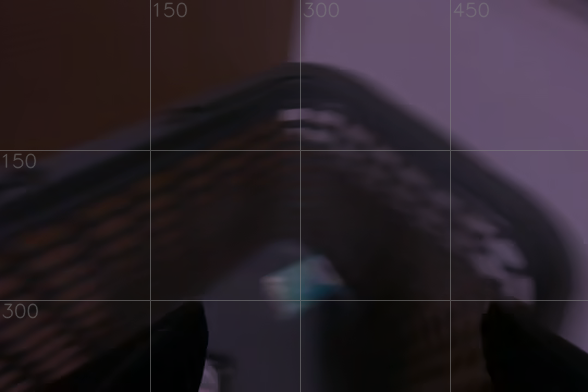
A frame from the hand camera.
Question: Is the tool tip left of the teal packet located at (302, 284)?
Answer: nope

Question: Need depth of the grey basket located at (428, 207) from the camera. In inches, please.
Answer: approximately 13.5 inches

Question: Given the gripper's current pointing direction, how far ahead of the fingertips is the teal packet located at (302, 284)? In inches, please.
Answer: approximately 11.3 inches

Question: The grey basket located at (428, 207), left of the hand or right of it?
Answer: right

